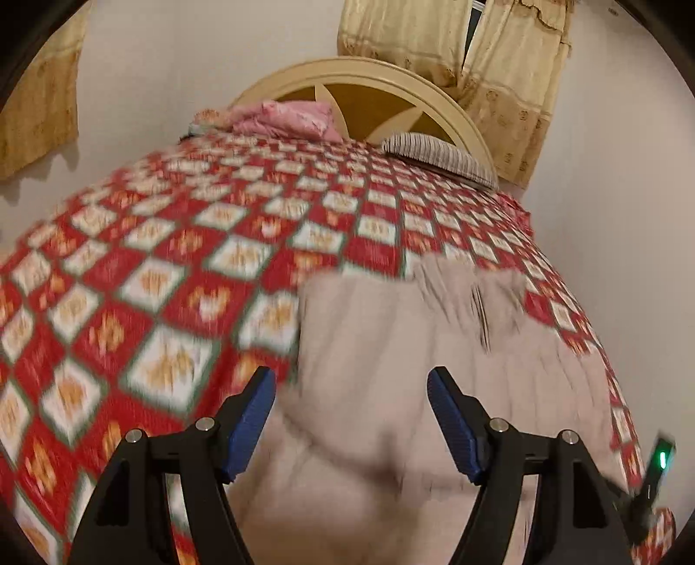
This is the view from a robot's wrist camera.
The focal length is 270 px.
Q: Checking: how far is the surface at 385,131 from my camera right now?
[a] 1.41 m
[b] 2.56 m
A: a
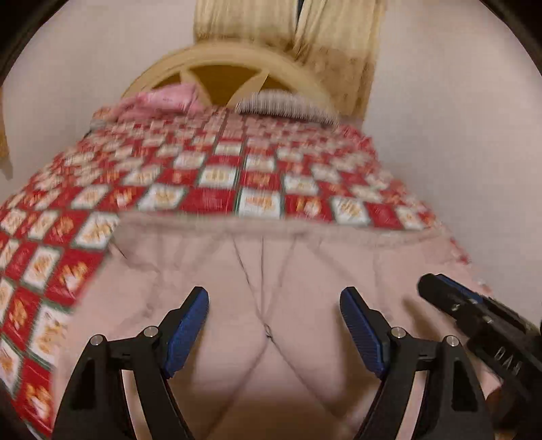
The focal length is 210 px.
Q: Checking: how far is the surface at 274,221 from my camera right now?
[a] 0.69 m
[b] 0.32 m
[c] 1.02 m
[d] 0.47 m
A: b
